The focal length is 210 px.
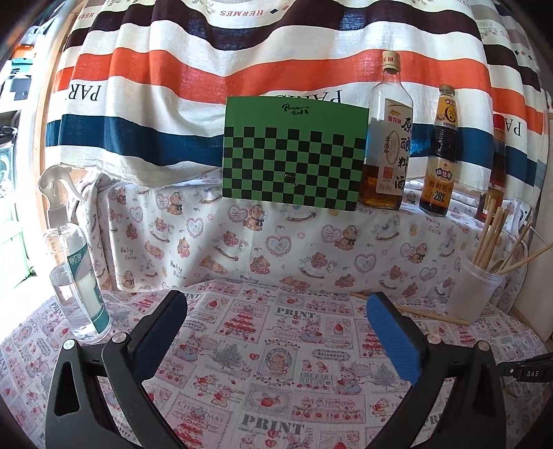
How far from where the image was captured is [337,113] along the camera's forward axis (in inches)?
8.30

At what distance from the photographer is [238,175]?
0.257 m

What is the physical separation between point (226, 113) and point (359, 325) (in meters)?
0.329

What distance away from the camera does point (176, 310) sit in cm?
9.1

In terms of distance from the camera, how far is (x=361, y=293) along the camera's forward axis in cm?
31.4

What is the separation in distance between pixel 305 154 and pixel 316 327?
0.217 metres

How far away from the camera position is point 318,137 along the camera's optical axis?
22.6 cm

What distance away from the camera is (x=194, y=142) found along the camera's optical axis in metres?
0.296

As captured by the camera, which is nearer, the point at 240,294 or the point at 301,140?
the point at 301,140

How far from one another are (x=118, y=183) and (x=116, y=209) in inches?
2.00

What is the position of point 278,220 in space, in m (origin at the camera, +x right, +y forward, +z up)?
(0.004, 0.289, 0.014)

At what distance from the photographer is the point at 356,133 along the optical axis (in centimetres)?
21.7

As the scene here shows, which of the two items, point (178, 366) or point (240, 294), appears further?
point (240, 294)

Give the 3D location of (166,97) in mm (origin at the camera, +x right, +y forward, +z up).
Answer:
(-166, 245, 204)

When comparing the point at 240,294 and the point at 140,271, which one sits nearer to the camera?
the point at 240,294

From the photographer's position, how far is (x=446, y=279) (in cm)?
28.9

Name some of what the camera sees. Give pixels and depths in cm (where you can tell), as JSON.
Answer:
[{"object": "clear spray bottle", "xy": [78, 276]}, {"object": "striped cloth", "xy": [173, 86], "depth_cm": 25.1}, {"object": "printed tablecloth", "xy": [277, 363], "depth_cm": 19.6}, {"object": "translucent plastic cup", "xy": [474, 290]}, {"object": "dark sauce bottle", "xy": [441, 155], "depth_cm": 26.2}, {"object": "green checkered board", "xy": [294, 155], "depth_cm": 23.8}]

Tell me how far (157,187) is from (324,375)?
0.353m
